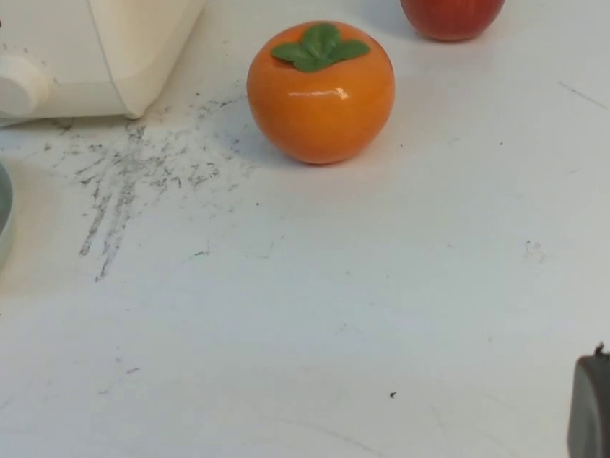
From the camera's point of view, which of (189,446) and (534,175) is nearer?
(189,446)

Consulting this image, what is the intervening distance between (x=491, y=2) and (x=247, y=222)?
237mm

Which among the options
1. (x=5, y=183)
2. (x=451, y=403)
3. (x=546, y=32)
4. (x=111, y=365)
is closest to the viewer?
(x=451, y=403)

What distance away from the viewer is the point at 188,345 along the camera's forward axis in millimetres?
288

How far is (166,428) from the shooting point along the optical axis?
258mm

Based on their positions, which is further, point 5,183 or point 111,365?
point 5,183

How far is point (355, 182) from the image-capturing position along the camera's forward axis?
0.36 m

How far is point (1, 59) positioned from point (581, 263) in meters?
0.33

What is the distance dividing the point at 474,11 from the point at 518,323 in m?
0.25

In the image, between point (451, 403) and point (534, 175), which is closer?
point (451, 403)

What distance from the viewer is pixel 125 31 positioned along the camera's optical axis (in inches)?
15.25

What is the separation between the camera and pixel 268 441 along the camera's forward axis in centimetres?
24.8

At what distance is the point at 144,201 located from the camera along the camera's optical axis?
0.37 meters

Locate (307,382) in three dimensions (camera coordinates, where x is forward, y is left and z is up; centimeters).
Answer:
(26.6, -0.1, -6.2)

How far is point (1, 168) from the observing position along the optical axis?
38.6 centimetres

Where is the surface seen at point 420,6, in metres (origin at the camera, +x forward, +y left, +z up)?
(0.445, -0.079, 0.152)

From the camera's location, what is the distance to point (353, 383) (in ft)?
0.86

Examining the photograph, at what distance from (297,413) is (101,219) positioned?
0.17 metres

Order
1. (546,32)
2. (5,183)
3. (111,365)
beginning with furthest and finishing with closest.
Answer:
(546,32)
(5,183)
(111,365)

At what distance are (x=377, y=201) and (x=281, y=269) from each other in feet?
0.22

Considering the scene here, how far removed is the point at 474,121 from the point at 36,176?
258 millimetres

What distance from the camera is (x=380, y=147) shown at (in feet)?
1.25

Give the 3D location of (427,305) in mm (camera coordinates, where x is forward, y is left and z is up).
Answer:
(287, -55, -34)
